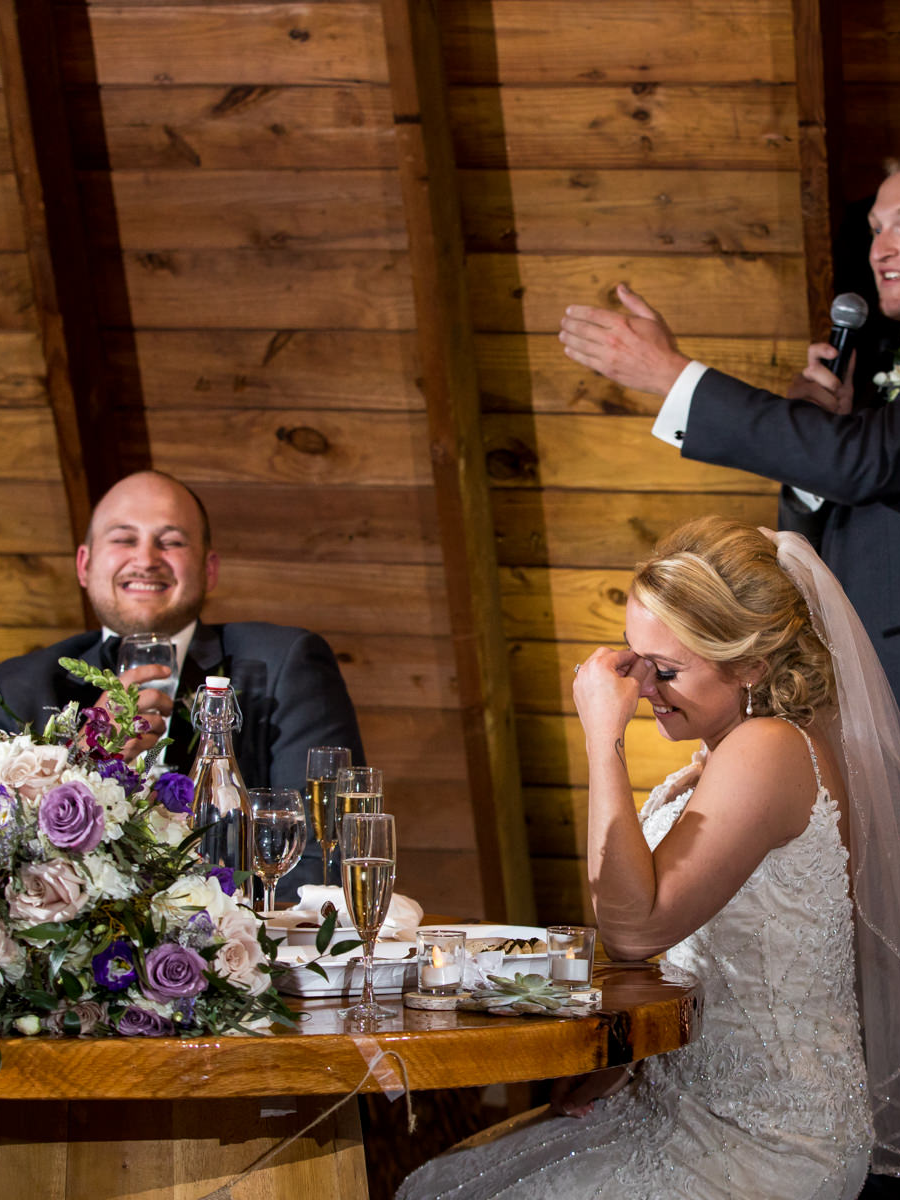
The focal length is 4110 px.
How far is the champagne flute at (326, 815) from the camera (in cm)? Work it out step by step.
Edge pixels: (332, 746), (323, 884)
Actual size ≈ 14.8 cm
Size in pixels = √((332 − 323)² + (884 − 746)²) = 138 px
Depth = focal length × actual size ÷ size in pixels = 4110 × 14.8 ÷ 138 = 440.8 cm
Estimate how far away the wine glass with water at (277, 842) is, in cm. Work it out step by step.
Edge pixels: (262, 788), (272, 911)
Actual size ≈ 12.7 cm
Size in pixels = √((272 − 262)² + (911 − 788)²) = 123 px
Depth = focal length × actual size ÷ size in pixels = 4110 × 12.7 ÷ 123 = 424.4 cm
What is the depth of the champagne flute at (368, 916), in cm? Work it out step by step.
Edge pixels: (367, 814), (368, 1023)
Actual size ≈ 20.8 cm
Size in pixels = √((368 − 367)² + (1023 − 814)²) = 209 px
Depth = focal length × actual size ÷ size in pixels = 4110 × 20.8 ÷ 209 = 409.0 cm
